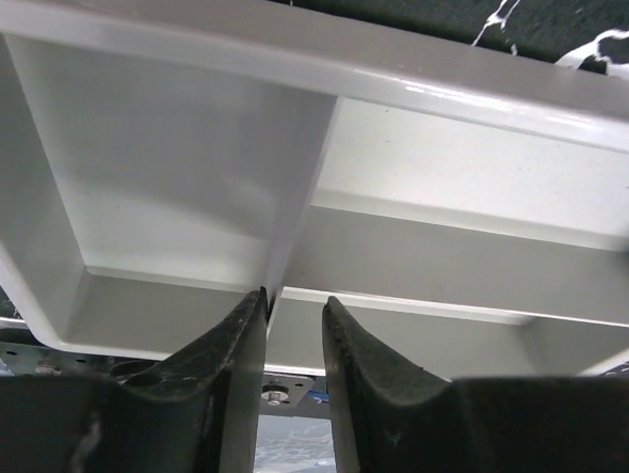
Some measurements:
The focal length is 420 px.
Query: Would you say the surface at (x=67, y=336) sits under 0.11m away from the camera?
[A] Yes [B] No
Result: B
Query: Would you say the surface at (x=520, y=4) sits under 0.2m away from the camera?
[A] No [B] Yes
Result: B
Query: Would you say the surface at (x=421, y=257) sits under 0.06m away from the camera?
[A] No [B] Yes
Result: A
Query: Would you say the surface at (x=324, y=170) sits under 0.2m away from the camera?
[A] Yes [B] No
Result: A
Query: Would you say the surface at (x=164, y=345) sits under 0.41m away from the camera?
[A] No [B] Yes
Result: B
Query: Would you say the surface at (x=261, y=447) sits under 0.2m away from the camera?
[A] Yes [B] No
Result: B
